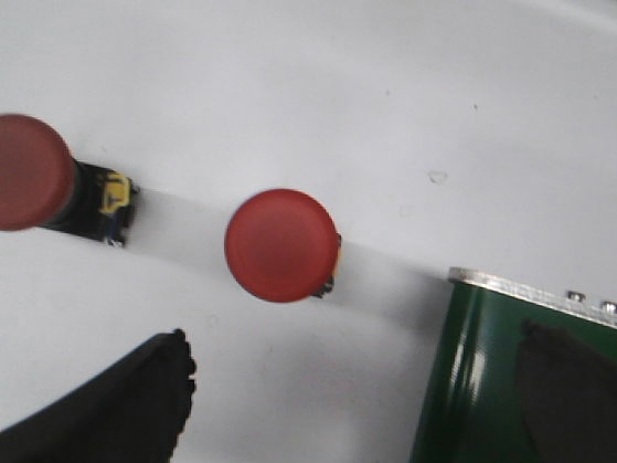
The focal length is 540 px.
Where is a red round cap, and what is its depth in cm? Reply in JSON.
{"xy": [280, 237], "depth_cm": 18.5}
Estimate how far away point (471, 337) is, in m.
0.19
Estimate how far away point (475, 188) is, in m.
0.27
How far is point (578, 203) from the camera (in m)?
0.27
